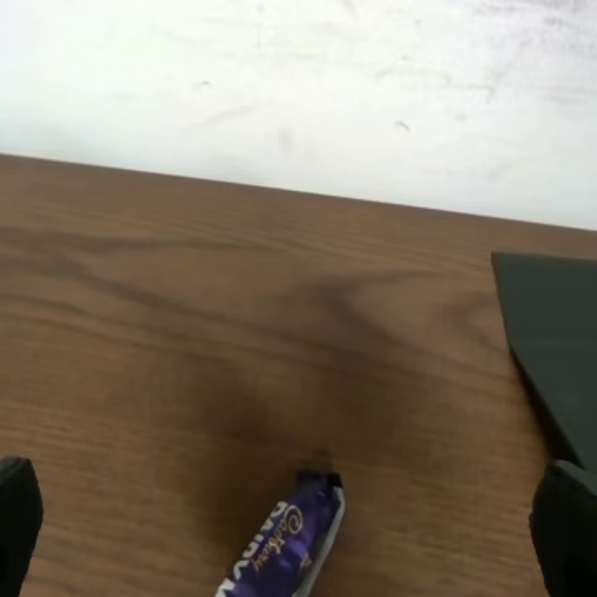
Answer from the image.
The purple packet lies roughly 170 mm from the fingertips.
